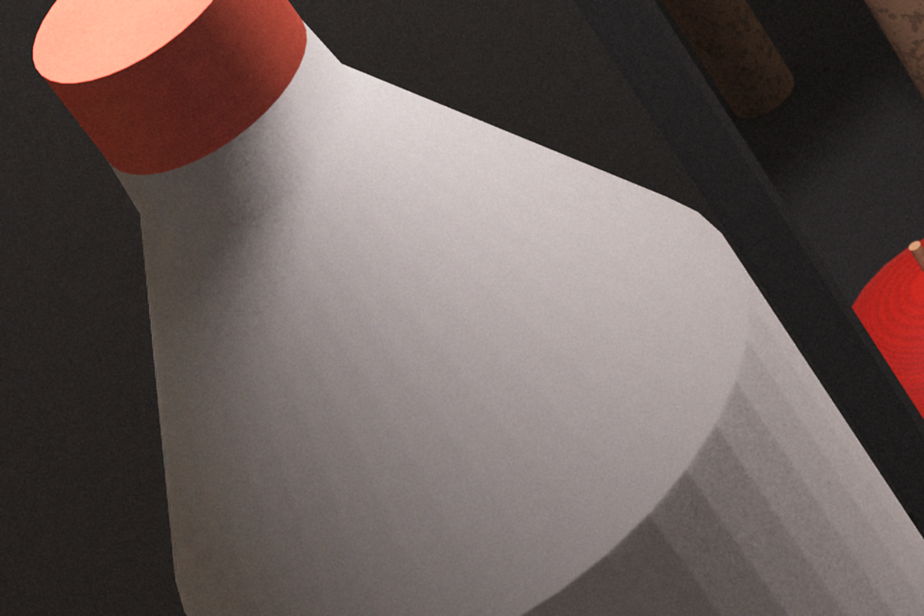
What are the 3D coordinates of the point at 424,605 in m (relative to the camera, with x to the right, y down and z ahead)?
(-0.005, 0.037, 0.472)

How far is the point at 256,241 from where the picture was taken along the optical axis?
1.530ft

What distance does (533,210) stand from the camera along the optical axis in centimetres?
47.9

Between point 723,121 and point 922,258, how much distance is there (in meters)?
0.155

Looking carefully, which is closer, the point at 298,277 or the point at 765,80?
the point at 298,277

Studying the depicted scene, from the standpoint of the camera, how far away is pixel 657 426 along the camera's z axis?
47.5cm

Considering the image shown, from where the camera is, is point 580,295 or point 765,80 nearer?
point 580,295

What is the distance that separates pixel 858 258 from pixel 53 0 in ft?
1.151

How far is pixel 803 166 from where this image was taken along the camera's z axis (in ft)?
3.049

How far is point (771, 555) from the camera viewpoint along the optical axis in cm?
48.7

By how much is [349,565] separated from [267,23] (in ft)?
0.226

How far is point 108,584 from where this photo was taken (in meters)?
0.648

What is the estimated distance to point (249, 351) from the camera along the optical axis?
0.471 meters

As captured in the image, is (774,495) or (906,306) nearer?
(774,495)

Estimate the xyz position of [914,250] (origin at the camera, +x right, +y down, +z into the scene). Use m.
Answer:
(0.089, -0.011, 0.748)

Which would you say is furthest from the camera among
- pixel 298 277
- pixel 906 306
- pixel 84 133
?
pixel 906 306

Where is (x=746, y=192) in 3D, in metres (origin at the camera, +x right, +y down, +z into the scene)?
(0.046, -0.019, 0.610)

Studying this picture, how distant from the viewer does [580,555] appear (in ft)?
1.543

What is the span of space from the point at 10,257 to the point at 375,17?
2.86 inches

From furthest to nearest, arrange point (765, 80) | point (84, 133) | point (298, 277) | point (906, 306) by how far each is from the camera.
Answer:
point (765, 80) → point (906, 306) → point (84, 133) → point (298, 277)

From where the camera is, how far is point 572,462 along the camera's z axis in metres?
0.471

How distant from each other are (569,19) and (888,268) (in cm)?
20.0
